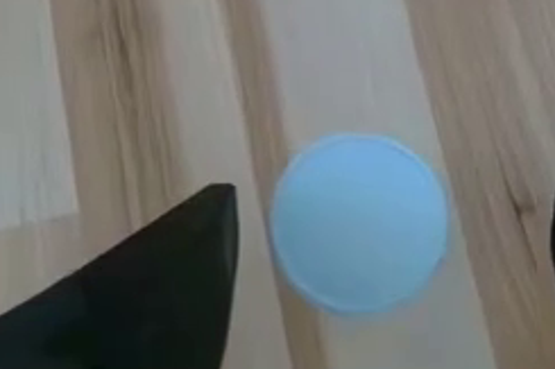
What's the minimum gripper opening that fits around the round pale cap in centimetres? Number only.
2.6

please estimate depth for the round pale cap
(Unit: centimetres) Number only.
10.8

